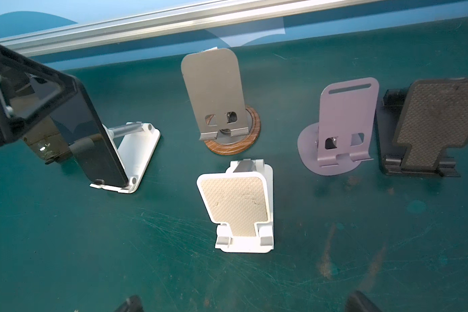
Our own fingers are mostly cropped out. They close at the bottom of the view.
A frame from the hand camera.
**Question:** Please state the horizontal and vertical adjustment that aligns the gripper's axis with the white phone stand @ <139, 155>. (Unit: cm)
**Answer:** left: 15.6, down: 4.7

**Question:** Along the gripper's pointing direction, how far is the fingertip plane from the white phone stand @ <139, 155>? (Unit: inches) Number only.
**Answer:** 10.9

